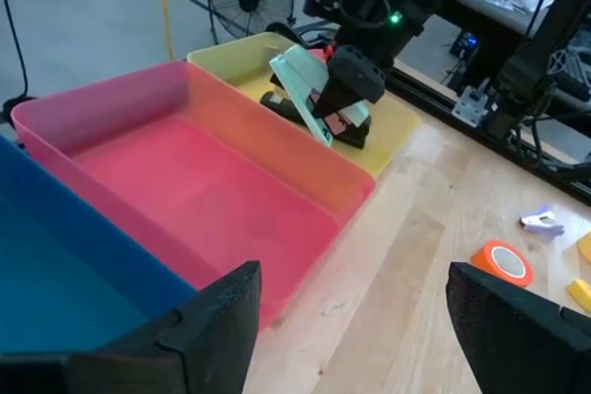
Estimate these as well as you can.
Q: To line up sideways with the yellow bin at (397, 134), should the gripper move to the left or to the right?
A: right
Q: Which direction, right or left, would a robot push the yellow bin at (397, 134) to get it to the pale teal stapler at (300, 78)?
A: left
